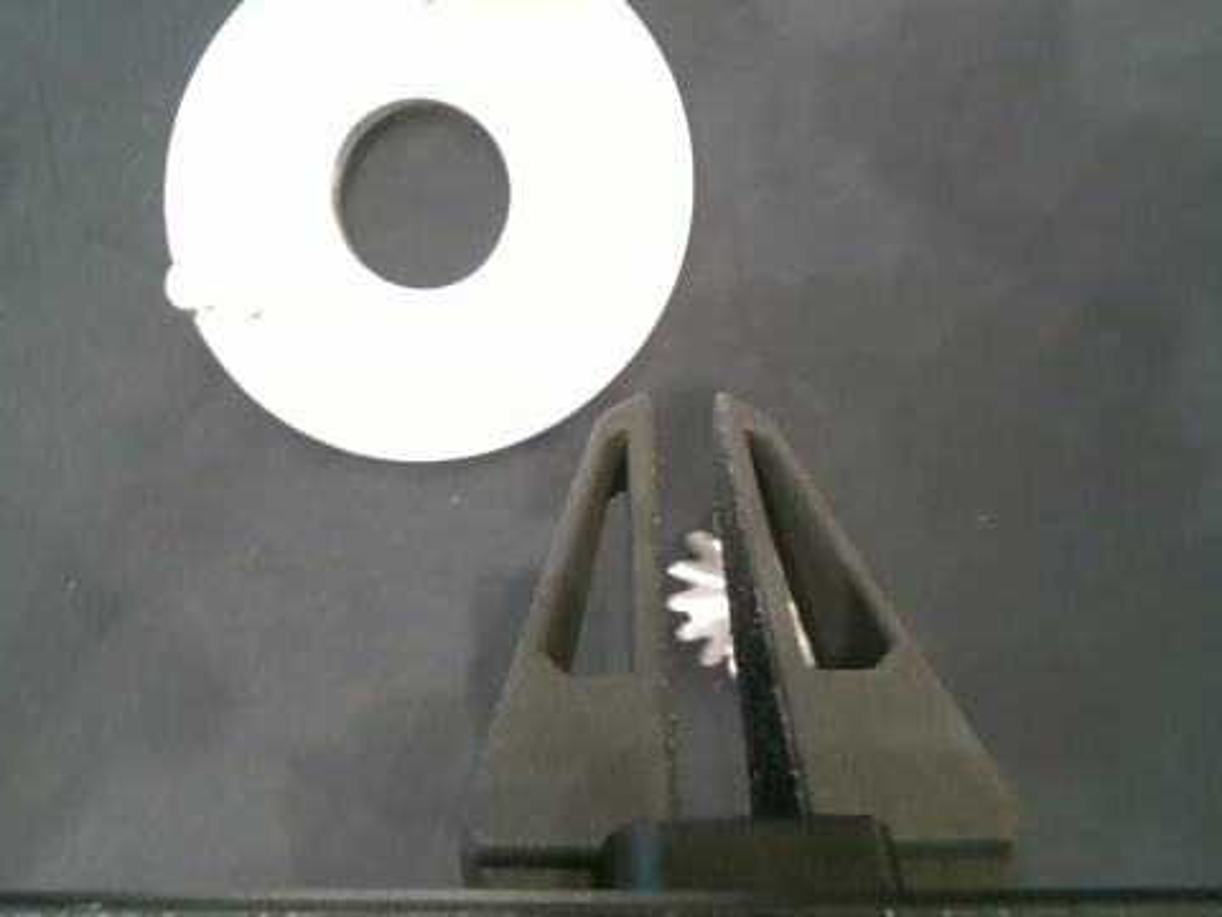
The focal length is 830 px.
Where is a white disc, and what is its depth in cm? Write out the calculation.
Position in the image: (591, 278)
Edge pixels: (166, 230), (688, 230)
Apparent size = 688 − 166 = 522 px
True size ≈ 14.0 cm
Distance from the camera = focal length × true size / apparent size = 830 × 14.0 / 522 = 22.3 cm
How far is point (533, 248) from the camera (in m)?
0.213
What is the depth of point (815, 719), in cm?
7.3
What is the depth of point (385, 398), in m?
0.219
